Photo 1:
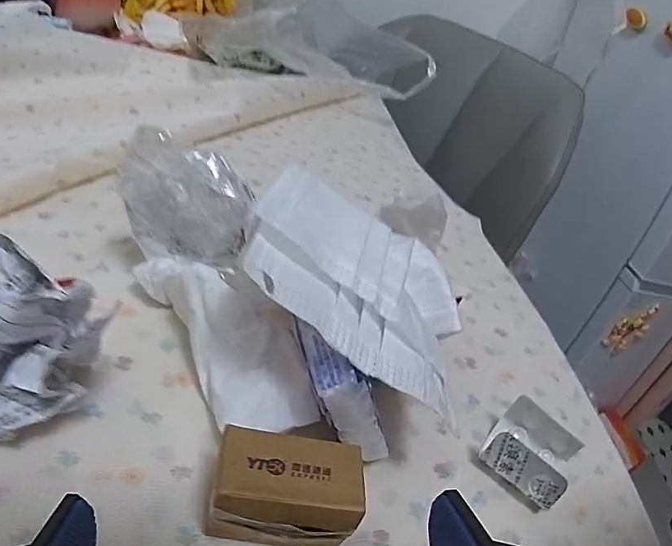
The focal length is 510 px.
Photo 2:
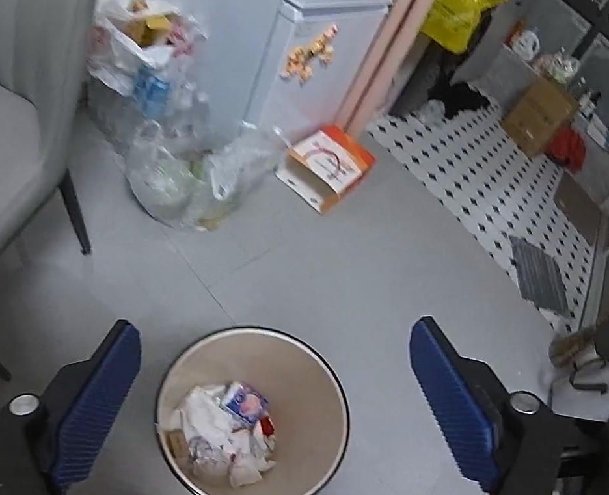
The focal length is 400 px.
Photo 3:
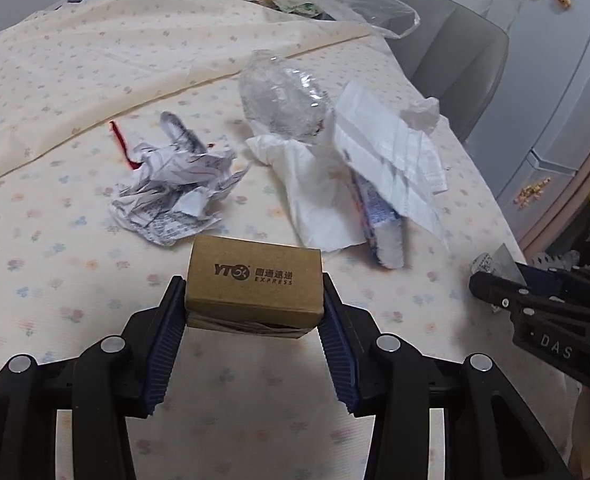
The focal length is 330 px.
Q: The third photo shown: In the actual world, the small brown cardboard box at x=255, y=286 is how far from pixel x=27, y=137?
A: ~21.2 centimetres.
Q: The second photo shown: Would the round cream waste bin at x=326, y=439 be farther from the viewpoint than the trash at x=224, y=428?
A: No.
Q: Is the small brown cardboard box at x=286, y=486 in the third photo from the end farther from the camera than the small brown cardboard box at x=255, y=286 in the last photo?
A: Yes.
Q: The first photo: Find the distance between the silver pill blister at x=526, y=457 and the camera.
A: ~19.9 centimetres.
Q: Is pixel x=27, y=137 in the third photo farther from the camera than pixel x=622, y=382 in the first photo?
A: No.
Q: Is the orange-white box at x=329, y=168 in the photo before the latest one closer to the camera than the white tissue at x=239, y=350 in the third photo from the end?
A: No.
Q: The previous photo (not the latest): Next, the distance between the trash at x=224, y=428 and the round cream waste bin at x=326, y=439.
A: ~20.5 centimetres.
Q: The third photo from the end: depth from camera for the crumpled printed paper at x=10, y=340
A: ~12.8 centimetres.
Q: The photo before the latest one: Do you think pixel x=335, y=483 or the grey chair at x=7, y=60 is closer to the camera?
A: The grey chair at x=7, y=60.
